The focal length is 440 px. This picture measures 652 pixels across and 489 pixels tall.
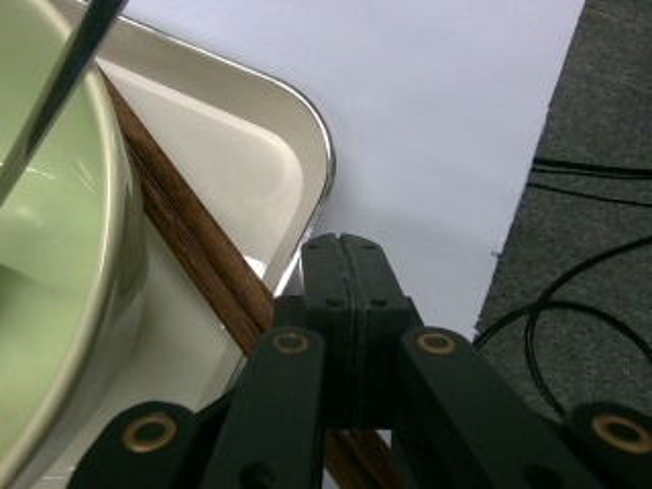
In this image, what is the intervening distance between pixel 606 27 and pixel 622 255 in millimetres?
482

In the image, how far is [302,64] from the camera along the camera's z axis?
0.500 ft

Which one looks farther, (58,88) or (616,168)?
(616,168)

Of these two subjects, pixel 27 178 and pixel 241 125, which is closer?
pixel 27 178

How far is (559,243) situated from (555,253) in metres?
0.021

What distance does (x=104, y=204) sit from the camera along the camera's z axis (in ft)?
0.215

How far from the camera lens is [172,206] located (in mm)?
119

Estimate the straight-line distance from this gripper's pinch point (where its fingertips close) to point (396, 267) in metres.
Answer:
0.029

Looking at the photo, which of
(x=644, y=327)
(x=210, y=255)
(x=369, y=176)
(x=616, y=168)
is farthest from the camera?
(x=616, y=168)

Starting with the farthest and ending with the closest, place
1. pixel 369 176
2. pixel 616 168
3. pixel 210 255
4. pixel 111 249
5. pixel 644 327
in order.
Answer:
pixel 616 168 > pixel 644 327 > pixel 369 176 > pixel 210 255 > pixel 111 249

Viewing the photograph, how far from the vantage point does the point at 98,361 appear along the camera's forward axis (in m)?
0.069

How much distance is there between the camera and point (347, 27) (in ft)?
0.516

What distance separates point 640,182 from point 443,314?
0.904 meters

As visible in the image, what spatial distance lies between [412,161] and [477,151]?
2.2cm

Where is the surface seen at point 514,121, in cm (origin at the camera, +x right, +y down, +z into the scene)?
(6.3, -4.1, 15.1)

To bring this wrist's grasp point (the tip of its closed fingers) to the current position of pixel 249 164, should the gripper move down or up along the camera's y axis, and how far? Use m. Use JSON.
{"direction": "up", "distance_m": 0.032}

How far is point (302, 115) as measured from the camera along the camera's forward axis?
0.425ft

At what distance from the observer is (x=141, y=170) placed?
0.121m

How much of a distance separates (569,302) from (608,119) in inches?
14.72

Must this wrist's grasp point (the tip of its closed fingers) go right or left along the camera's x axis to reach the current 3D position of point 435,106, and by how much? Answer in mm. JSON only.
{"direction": "right", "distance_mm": 34}

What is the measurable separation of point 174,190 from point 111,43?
63 mm

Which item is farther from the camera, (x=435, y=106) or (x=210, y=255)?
(x=435, y=106)

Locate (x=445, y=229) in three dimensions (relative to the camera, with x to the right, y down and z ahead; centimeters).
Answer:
(3.7, -0.5, 13.9)

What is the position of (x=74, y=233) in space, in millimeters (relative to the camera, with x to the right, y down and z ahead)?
(-70, -3, 119)

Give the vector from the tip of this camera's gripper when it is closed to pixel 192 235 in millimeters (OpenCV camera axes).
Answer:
(-38, -9, 4)

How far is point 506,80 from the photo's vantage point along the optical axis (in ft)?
0.510

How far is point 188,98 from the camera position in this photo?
5.68 inches
